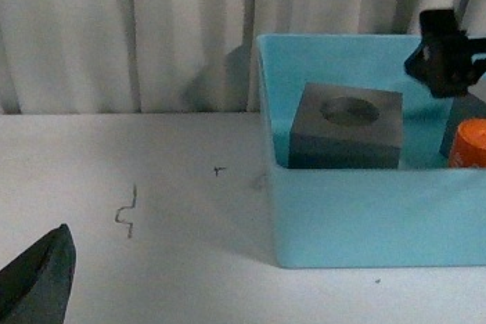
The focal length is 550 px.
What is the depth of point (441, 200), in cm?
39.2
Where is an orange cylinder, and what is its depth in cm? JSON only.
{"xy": [482, 140], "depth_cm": 44.9}
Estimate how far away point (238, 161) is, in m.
0.56
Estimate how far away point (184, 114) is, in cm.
63.2
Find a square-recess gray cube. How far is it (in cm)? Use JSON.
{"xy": [346, 126], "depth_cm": 45.7}
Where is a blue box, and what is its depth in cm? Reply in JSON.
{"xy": [421, 213], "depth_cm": 40.1}
